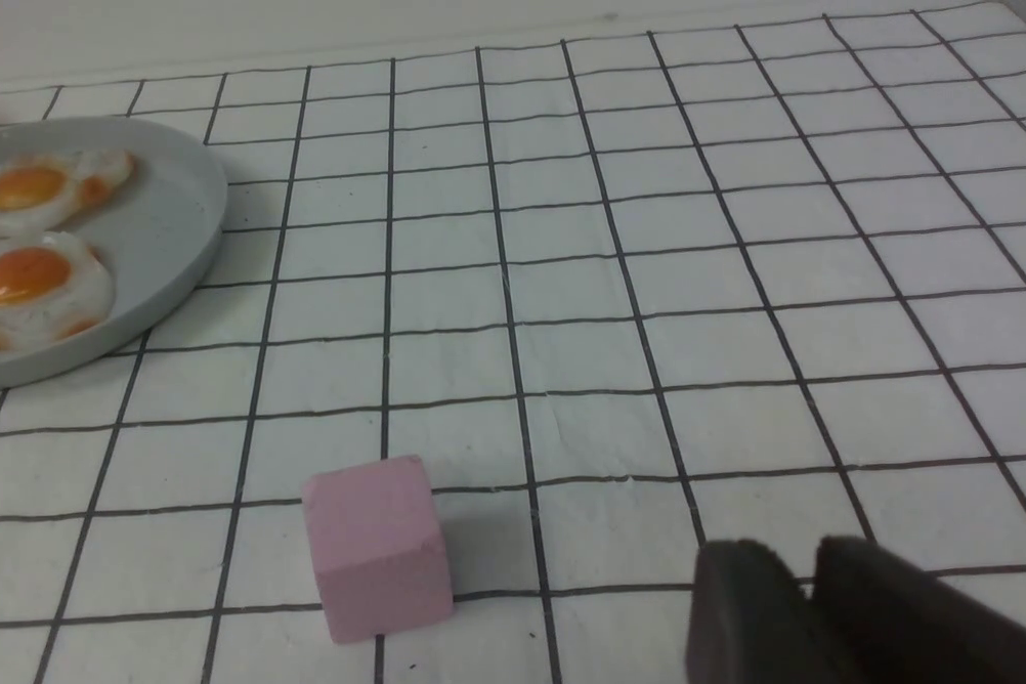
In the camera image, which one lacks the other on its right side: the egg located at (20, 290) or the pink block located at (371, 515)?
the pink block
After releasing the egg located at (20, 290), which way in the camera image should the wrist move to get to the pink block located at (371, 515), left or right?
right
